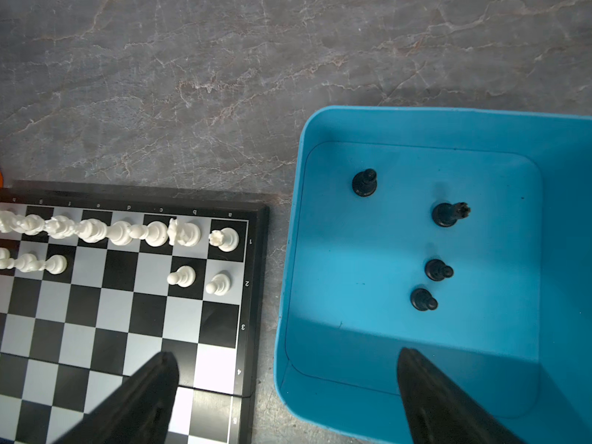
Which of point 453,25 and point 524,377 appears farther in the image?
point 453,25

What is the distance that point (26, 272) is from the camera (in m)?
0.220

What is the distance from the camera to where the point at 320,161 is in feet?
0.709

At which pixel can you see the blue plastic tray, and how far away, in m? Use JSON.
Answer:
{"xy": [458, 111], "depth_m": 0.154}

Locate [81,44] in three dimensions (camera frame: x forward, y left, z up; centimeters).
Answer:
(26.0, 23.5, 18.1)

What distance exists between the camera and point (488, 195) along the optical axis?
7.88 inches

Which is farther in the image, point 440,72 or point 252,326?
point 440,72

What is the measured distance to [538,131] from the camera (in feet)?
0.541

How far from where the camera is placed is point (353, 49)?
8.95 inches

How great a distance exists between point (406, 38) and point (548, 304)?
225 millimetres

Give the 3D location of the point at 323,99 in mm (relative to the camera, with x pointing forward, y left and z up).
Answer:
(225, -24, 104)

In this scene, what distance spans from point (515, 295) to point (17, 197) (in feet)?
1.445

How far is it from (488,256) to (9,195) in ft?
1.416

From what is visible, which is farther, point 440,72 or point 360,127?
point 440,72

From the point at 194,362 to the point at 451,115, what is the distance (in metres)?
0.247

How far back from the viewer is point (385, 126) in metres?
0.181

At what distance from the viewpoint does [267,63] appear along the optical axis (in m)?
0.235

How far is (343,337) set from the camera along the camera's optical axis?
0.653 feet
